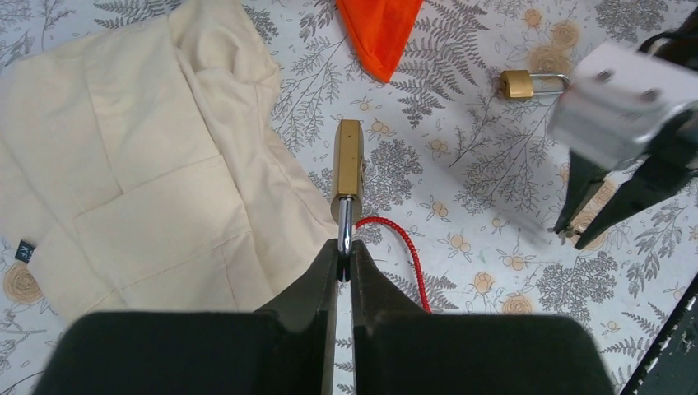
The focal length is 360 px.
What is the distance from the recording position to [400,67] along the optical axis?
356mm

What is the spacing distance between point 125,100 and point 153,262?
13.0 centimetres

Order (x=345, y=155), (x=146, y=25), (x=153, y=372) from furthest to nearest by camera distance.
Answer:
(x=146, y=25), (x=345, y=155), (x=153, y=372)

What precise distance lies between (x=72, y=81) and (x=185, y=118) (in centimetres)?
9.8

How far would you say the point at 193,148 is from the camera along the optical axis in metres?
0.28

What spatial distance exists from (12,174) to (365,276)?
32.2 centimetres

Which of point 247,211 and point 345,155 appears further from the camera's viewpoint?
point 247,211

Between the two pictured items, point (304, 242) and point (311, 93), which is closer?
point (304, 242)

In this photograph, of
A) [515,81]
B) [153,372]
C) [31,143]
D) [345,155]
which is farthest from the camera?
[515,81]

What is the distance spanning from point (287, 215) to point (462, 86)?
8.69 inches

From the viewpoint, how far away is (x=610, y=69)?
15.7 centimetres

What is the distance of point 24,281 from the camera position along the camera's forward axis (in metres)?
0.30

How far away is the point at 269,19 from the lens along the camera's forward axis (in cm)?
35.8

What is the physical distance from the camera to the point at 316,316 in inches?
2.83

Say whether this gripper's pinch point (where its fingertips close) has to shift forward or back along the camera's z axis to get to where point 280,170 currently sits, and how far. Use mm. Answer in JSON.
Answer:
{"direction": "forward", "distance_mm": 135}

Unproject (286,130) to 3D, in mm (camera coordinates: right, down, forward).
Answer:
(-62, -68, 339)

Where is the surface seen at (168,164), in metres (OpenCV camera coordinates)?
(-0.140, -0.029, 0.271)

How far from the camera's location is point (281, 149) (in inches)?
11.93

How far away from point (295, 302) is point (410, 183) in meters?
0.27

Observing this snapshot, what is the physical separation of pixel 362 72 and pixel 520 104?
163 mm

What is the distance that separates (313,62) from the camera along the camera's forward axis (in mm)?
353

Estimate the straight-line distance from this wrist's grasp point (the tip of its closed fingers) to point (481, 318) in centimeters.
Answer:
11.7

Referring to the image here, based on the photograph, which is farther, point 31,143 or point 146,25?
point 146,25

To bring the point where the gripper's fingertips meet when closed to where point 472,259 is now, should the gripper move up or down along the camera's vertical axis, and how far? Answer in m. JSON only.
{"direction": "down", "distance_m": 0.035}

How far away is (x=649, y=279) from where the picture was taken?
332mm

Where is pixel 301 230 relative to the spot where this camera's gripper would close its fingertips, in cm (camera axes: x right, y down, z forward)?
(-3.5, 0.3, 12.3)

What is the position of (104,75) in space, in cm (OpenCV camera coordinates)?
(-19.9, -10.2, 28.3)
